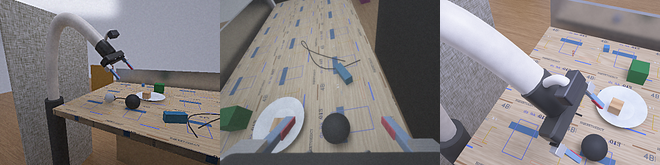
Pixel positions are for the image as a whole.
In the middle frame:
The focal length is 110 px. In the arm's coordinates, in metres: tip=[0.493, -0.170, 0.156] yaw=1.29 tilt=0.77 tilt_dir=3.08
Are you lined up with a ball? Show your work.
Ball: pixel (335, 128)
Going straight down, the gripper lands at: (351, 135)
Error right in the image ≈ -0.026 m
Error up in the image ≈ 0.006 m
Image right, in the arm's axes = (cos(yaw), sin(yaw)) = (cos(1.29), sin(1.29)) = (0.277, 0.961)
Image up, in the arm's axes = (-sin(yaw), cos(yaw)) = (-0.961, 0.277)
Move = error right × image right + error up × image up = -0.026 × (0.277, 0.961) + 0.006 × (-0.961, 0.277) = (-0.013, -0.023) m
New position = tip + move = (0.493, -0.170) + (-0.013, -0.023) = (0.480, -0.193) m
Distance to move = √((-0.013)² + (-0.023)²) = 0.026 m
Lined up (within 0.02 m)? 0.026 ≥ 0.02, so no
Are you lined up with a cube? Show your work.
Cube: pixel (234, 118)
Going straight down, the gripper lands at: (351, 135)
Error right in the image ≈ -0.325 m
Error up in the image ≈ 0.046 m
Image right, in the arm's axes = (cos(yaw), sin(yaw)) = (cos(1.29), sin(1.29)) = (0.277, 0.961)
Image up, in the arm's axes = (-sin(yaw), cos(yaw)) = (-0.961, 0.277)
Move = error right × image right + error up × image up = -0.325 × (0.277, 0.961) + 0.046 × (-0.961, 0.277) = (-0.134, -0.300) m
New position = tip + move = (0.493, -0.170) + (-0.134, -0.300) = (0.359, -0.470) m
Distance to move = √((-0.134)² + (-0.300)²) = 0.329 m
Lined up (within 0.02 m)? 0.329 ≥ 0.02, so no
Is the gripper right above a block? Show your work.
Block: pixel (343, 73)
Going straight down, the gripper lands at: (351, 135)
Error right in the image ≈ -0.011 m
Error up in the image ≈ 0.169 m
Image right, in the arm's axes = (cos(yaw), sin(yaw)) = (cos(1.29), sin(1.29)) = (0.277, 0.961)
Image up, in the arm's axes = (-sin(yaw), cos(yaw)) = (-0.961, 0.277)
Move = error right × image right + error up × image up = -0.011 × (0.277, 0.961) + 0.169 × (-0.961, 0.277) = (-0.165, 0.036) m
New position = tip + move = (0.493, -0.170) + (-0.165, 0.036) = (0.328, -0.134) m
Distance to move = √((-0.165)² + 0.036²) = 0.169 m
Lined up (within 0.02 m)? 0.169 ≥ 0.02, so no
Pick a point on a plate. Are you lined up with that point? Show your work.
Plate: pixel (280, 111)
Going straight down, the gripper lands at: (351, 135)
Error right in the image ≈ -0.221 m
Error up in the image ≈ 0.073 m
Image right, in the arm's axes = (cos(yaw), sin(yaw)) = (cos(1.29), sin(1.29)) = (0.277, 0.961)
Image up, in the arm's axes = (-sin(yaw), cos(yaw)) = (-0.961, 0.277)
Move = error right × image right + error up × image up = -0.221 × (0.277, 0.961) + 0.073 × (-0.961, 0.277) = (-0.131, -0.192) m
New position = tip + move = (0.493, -0.170) + (-0.131, -0.192) = (0.362, -0.362) m
Distance to move = √((-0.131)² + (-0.192)²) = 0.232 m
Lined up (within 0.02 m)? 0.232 ≥ 0.02, so no
